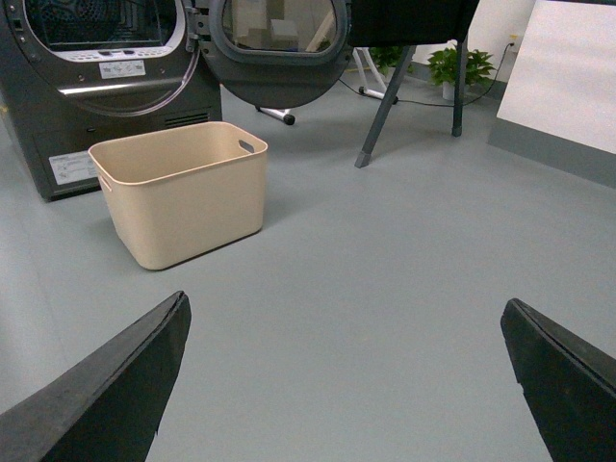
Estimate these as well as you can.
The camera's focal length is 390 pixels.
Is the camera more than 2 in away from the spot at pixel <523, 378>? yes
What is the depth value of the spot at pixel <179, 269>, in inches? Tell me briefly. I'd estimate 36.6 in.
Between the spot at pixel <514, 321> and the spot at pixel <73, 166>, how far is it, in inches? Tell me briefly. 50.7 in
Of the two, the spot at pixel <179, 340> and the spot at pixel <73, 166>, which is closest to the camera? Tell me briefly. The nearer one is the spot at pixel <179, 340>.
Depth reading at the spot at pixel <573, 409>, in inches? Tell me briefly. 3.0 in from the camera.
